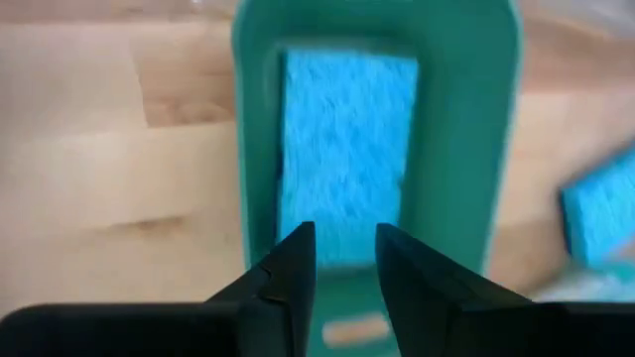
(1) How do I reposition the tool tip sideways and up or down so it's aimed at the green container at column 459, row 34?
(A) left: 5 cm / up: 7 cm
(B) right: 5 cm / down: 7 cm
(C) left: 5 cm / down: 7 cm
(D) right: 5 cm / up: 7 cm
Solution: D
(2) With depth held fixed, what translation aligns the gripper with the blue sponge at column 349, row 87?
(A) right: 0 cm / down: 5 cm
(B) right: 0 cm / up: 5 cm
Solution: B
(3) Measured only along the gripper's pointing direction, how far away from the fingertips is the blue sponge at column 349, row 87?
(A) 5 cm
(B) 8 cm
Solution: A
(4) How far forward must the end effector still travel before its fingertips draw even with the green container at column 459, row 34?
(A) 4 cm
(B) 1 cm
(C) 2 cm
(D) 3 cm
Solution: A
